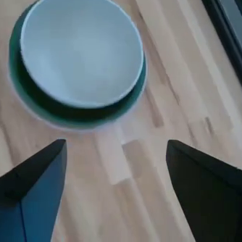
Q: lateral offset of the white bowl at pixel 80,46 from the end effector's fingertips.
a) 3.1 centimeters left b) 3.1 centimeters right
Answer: a)
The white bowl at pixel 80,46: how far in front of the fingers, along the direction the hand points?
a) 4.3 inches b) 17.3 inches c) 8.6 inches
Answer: c)
